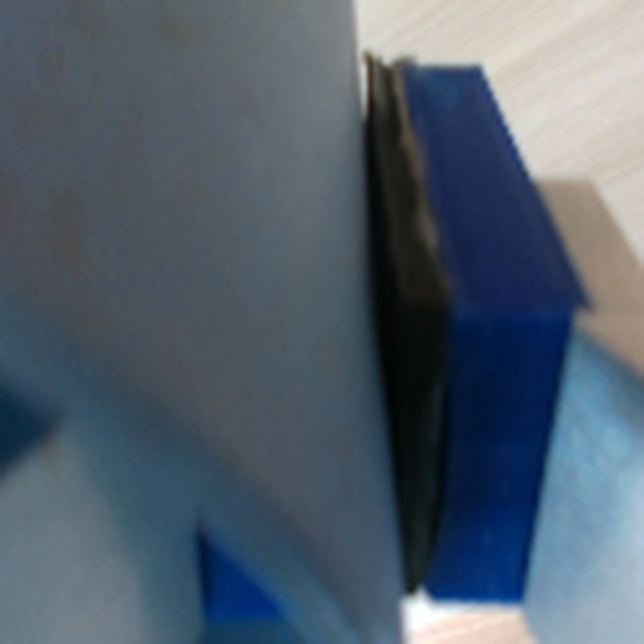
> Would the spot at (x=550, y=62) be more than 8 cm from the camera in this shot?
Options: No | Yes
Yes
> 43 cm: is the spot at (x=601, y=108) farther than that from the camera?
Options: Yes | No
No
> Depth of the spot at (x=560, y=108) from the viewer?
Options: 8 cm | 4 cm | 17 cm
17 cm
> From the camera's point of view, is the spot at (x=596, y=103) more than 7 cm away?
Options: No | Yes
Yes
> Depth estimate for the spot at (x=540, y=138), please.
Options: 4 cm | 17 cm | 8 cm
17 cm
